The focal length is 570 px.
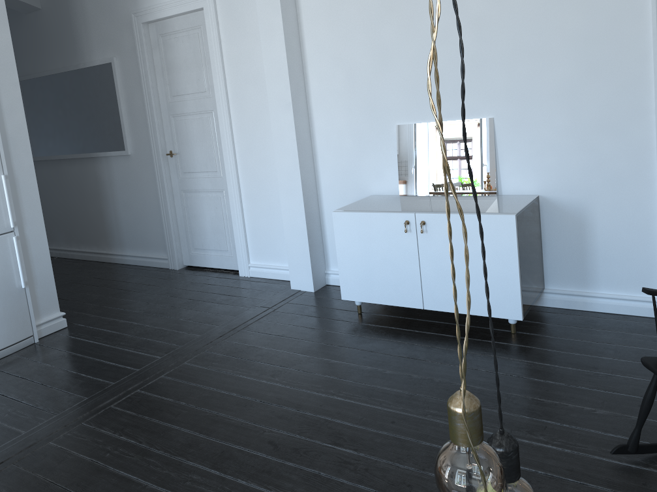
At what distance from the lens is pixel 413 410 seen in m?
2.78

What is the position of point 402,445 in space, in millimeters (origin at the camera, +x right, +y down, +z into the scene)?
(312, 831, 2537)

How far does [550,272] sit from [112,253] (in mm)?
4442

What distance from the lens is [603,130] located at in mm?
3305

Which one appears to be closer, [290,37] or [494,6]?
[494,6]

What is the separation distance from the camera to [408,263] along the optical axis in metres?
3.61

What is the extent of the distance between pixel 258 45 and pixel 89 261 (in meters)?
3.33

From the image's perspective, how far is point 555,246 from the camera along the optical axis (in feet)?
12.0

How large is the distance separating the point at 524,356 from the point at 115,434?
2.11 m

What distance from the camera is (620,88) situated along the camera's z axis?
3193 mm

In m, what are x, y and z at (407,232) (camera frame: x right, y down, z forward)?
(0.49, -0.09, 3.56)

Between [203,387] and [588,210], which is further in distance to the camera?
[588,210]

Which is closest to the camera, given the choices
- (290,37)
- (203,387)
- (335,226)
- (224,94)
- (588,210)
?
(203,387)

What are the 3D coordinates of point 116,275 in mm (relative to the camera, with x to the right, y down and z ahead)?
(-2078, 281, 5696)

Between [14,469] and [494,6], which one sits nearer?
[14,469]

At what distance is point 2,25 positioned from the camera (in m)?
3.81

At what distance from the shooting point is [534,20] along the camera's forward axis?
3.32 meters

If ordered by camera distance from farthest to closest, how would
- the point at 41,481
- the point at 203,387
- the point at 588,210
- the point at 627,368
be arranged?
the point at 588,210 → the point at 203,387 → the point at 627,368 → the point at 41,481

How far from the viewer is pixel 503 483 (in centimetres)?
63

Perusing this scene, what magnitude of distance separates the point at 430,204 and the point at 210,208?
3.13m

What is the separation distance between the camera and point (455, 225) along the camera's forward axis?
3373mm

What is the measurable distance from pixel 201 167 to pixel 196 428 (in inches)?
114

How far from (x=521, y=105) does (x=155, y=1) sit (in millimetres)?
3363
